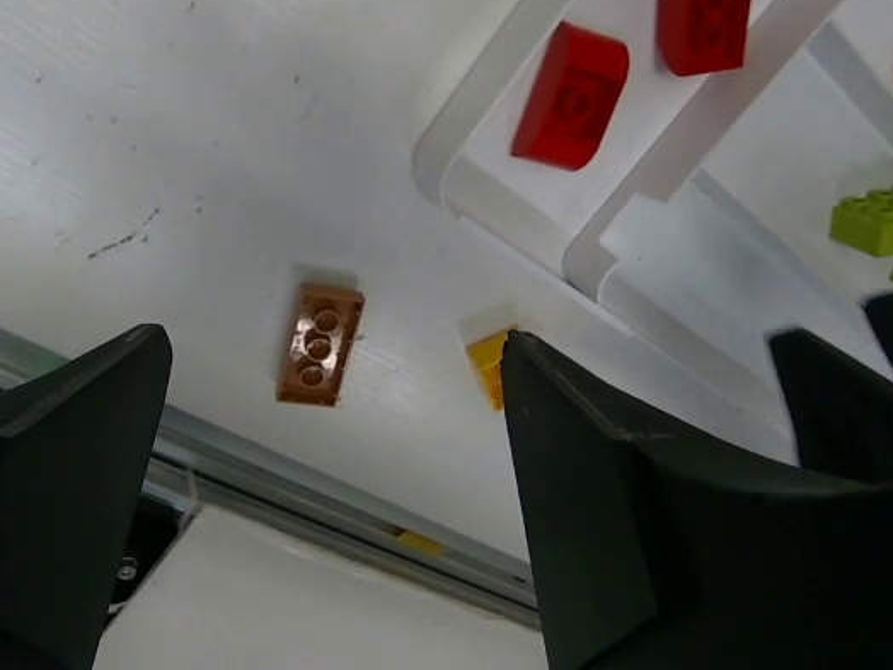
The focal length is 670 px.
> With columns numbered from the left edge, is the column shift that would bring the small yellow plastic brick located at x=863, y=222 to the centre negative or positive?
Negative.
> If the gripper visits the small yellow plastic brick located at x=863, y=222 and then comes home, is the homeward part of the trip rightward as seen from the wrist camera?
No.
